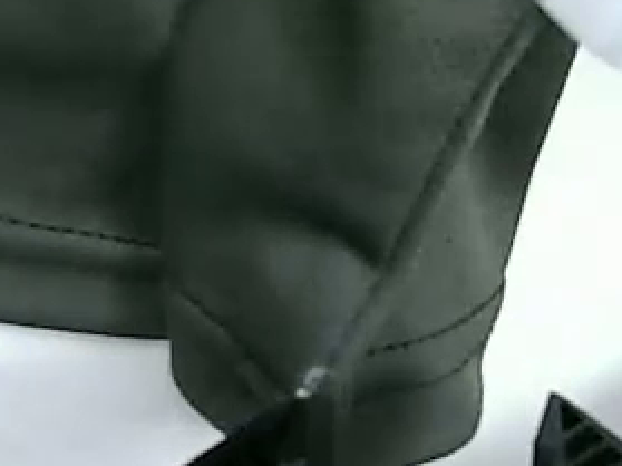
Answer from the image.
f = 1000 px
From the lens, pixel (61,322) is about 16 cm away.
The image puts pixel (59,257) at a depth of 16 cm.
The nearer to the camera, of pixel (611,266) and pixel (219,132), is pixel (219,132).
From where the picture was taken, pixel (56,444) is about 17 cm away.
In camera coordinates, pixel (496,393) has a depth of 18 cm.
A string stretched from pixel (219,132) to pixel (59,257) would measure 3 cm.
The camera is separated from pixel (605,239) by 17 cm.
